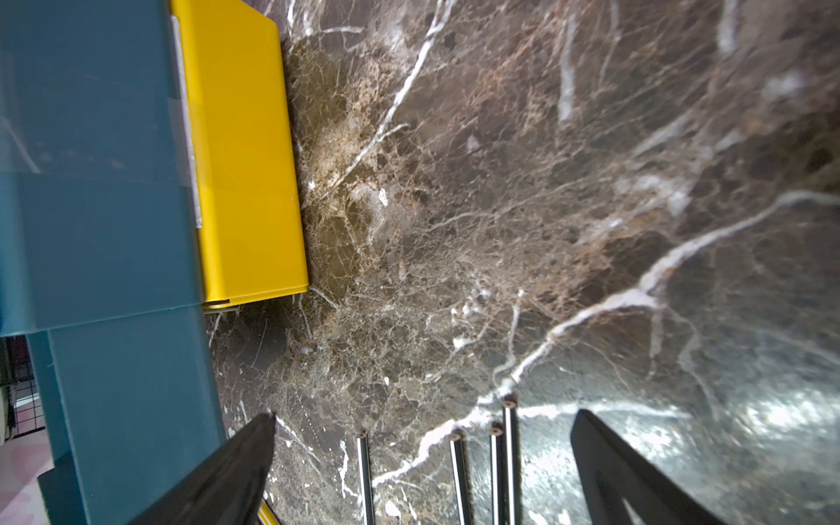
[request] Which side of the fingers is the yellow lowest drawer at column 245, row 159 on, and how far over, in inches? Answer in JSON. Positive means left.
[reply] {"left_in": 4.8}
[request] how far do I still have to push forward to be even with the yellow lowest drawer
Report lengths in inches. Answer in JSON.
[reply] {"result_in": 5.9}
